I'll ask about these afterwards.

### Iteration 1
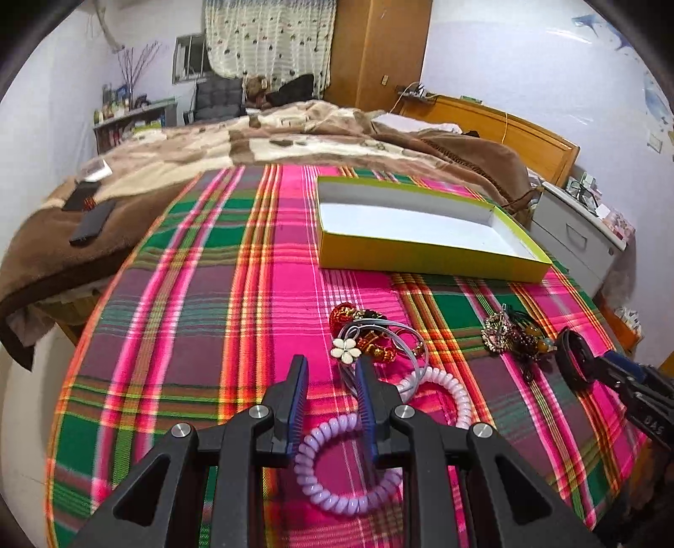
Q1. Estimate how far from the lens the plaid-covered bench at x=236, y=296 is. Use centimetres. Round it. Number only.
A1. 18


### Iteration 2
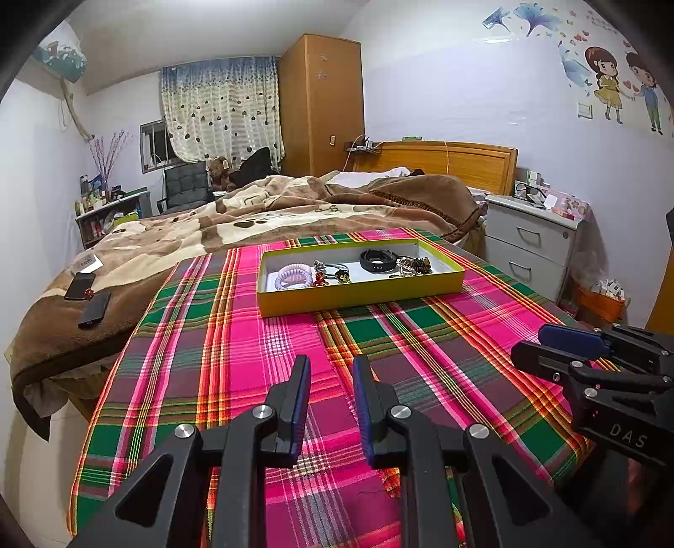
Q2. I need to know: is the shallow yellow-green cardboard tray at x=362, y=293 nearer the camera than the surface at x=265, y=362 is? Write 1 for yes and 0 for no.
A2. 0

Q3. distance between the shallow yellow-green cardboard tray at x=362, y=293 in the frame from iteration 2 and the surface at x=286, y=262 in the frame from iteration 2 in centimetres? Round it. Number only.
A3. 17

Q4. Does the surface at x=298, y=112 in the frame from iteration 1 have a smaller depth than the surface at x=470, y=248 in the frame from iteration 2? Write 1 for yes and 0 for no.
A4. 0

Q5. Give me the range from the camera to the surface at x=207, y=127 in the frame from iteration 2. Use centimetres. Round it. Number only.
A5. 200

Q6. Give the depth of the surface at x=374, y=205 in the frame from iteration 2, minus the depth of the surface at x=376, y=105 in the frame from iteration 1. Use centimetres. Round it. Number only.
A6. -52

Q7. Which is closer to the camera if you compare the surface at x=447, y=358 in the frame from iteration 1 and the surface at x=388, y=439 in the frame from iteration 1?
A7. surface at x=388, y=439 in the frame from iteration 1

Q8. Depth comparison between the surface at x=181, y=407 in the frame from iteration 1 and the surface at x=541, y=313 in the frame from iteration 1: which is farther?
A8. surface at x=541, y=313 in the frame from iteration 1

